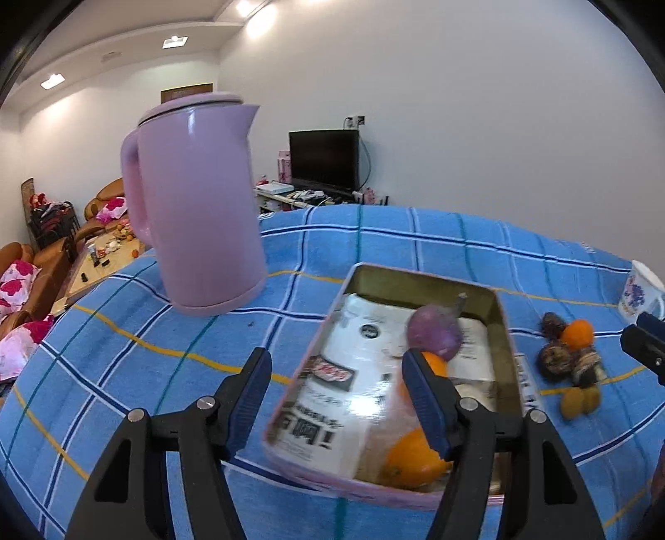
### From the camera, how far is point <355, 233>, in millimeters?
343

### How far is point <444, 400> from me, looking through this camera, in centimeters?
7.7

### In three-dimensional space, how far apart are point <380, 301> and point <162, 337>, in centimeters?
23.8

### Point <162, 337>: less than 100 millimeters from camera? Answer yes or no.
no

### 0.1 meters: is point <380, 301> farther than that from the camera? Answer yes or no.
yes

